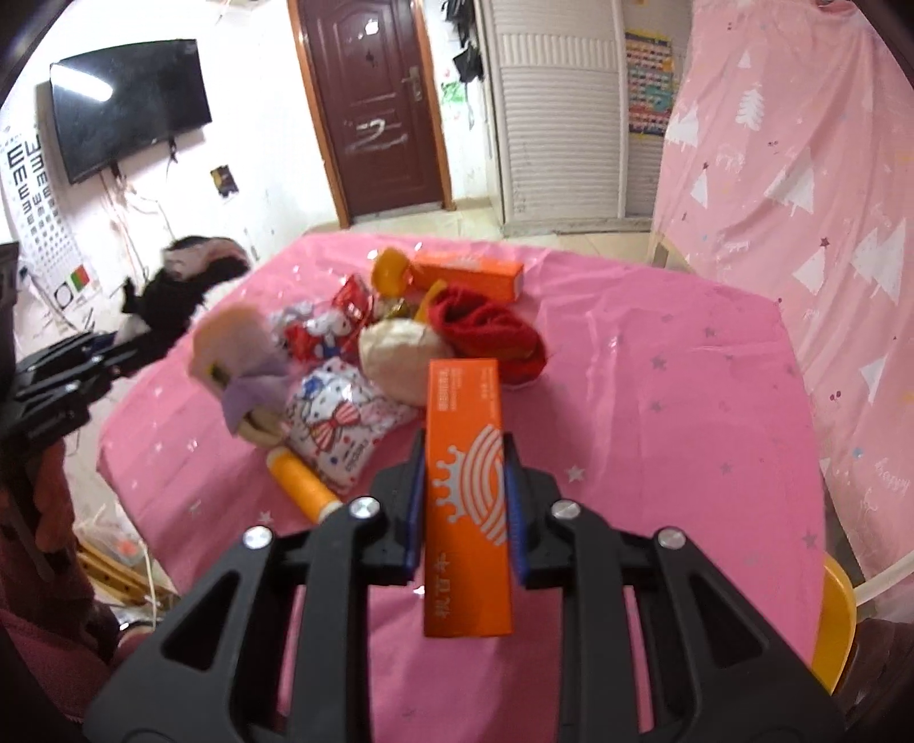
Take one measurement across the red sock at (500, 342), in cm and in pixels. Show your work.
Real size ~ 6.3 cm
Edges: (432, 303), (544, 367)
Size in pixels = sqrt((544 - 432)**2 + (367 - 303)**2) = 129 px
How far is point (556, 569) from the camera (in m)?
0.064
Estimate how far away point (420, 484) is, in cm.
9.1
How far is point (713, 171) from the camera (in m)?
0.920
